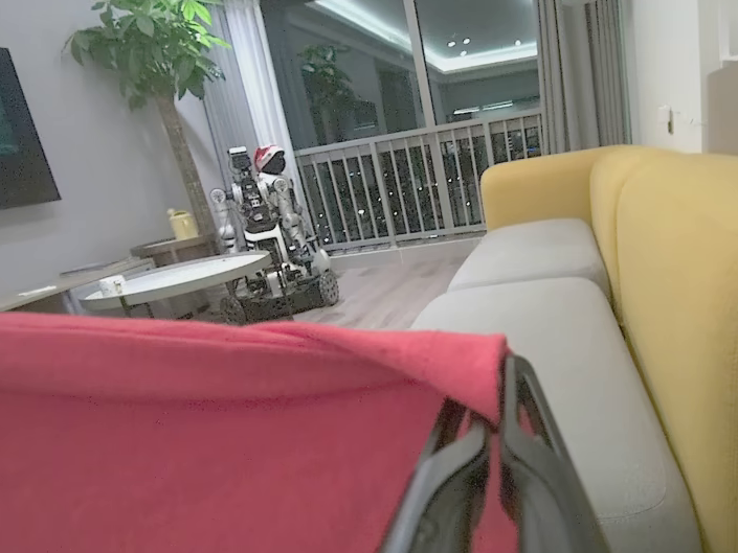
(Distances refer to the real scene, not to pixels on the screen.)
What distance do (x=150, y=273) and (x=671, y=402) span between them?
2.601m

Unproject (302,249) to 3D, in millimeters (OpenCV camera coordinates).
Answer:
(-379, -159, 3261)

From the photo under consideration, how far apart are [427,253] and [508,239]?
5.302 ft

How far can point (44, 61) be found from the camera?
3.060 metres

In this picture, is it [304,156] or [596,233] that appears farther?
[304,156]

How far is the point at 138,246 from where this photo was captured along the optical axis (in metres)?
3.262

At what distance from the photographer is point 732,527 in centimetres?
50.8

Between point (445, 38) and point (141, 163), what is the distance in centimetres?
209.9

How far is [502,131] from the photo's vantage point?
11.656ft

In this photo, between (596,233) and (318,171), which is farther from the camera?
(318,171)

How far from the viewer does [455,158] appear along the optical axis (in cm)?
374.0

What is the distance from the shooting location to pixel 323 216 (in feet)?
13.882

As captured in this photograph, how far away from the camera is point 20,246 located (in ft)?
9.428

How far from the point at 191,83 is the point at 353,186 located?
4.051 feet

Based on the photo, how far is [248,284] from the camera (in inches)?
130.29

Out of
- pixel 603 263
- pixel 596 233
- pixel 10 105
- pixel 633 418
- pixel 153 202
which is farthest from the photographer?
pixel 153 202

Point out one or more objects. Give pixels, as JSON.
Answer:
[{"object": "garment", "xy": [133, 475]}]

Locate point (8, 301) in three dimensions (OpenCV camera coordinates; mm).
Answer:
(-1504, 109, 2559)
